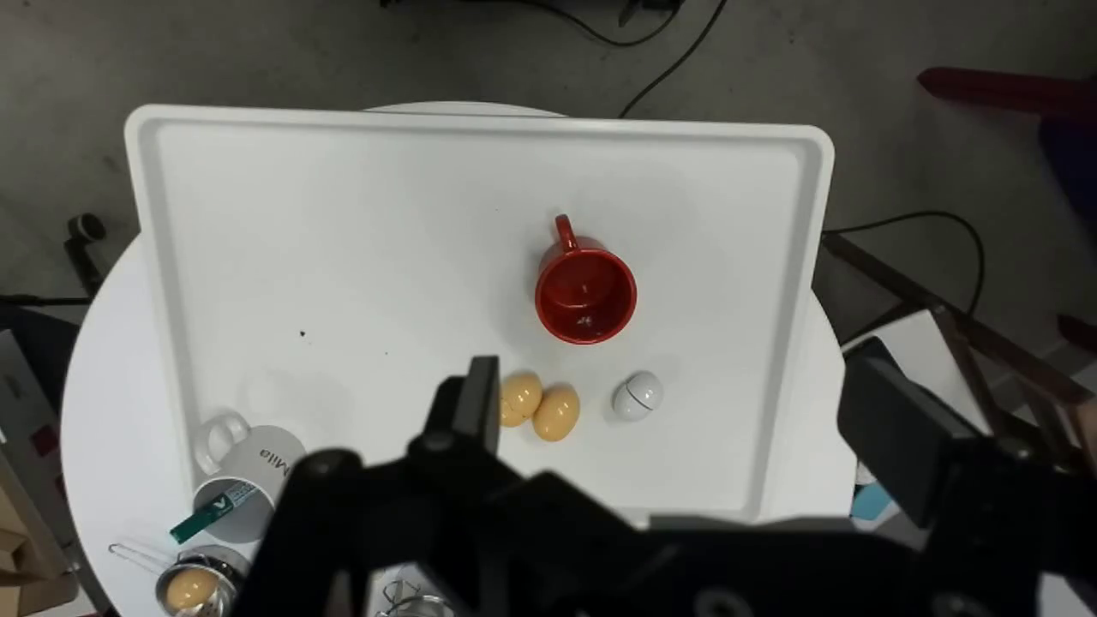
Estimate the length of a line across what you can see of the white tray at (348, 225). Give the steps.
Physical size ≈ 65.2 cm
Edges: (154, 302), (799, 324)
Size in the image = √((799 − 154)² + (324 − 302)²) = 645 px
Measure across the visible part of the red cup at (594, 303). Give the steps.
Physical size ≈ 9.8 cm
Edges: (542, 261), (624, 327)
Size in the image = √((624 − 542)² + (327 − 261)²) = 105 px
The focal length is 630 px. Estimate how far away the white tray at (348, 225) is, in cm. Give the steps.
Depth = focal length × physical size / size in the image = 630 × 65.2 / 645 = 63.7 cm
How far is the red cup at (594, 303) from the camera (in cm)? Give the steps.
Depth = focal length × physical size / size in the image = 630 × 9.8 / 105 = 58.8 cm
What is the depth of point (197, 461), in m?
0.70
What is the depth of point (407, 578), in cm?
75.3
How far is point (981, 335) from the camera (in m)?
1.00
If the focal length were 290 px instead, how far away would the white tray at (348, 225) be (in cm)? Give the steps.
Depth = focal length × physical size / size in the image = 290 × 65.2 / 645 = 29.3 cm
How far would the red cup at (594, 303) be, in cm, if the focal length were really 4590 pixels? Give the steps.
Depth = focal length × physical size / size in the image = 4590 × 9.8 / 105 = 428.4 cm
